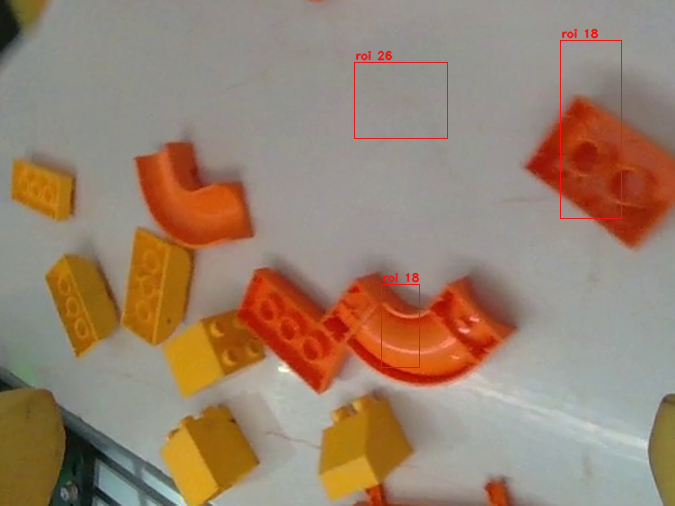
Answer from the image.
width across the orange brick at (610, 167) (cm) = 3.1
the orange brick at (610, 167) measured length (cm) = 4.7
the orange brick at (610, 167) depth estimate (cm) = 20.2
